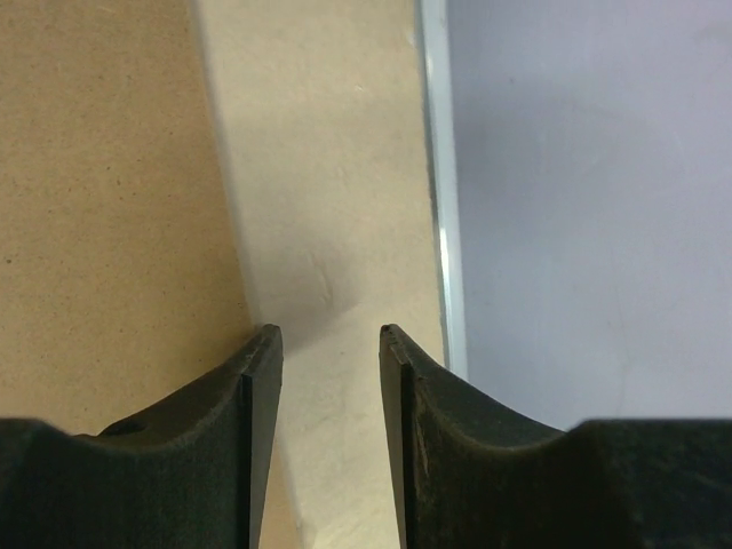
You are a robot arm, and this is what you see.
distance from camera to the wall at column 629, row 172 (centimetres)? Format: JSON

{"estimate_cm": 15.5}

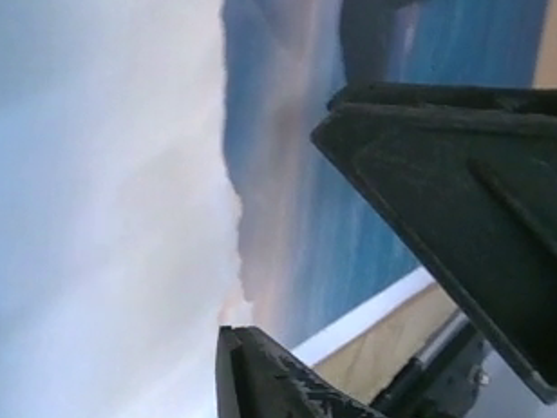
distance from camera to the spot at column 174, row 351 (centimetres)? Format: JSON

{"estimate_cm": 27.3}

